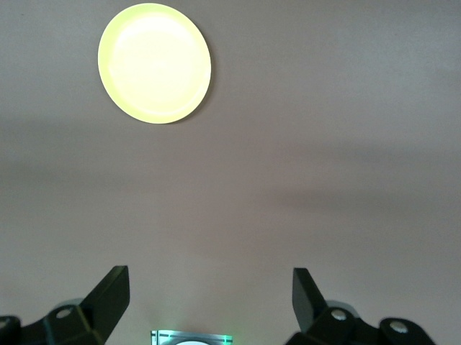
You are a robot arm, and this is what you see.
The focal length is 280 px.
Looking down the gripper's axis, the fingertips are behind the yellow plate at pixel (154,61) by 32.7 cm.
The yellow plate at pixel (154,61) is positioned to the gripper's left.
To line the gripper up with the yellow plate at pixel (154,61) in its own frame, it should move 11.6 cm left and 21.1 cm up.
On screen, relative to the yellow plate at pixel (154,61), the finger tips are lower.
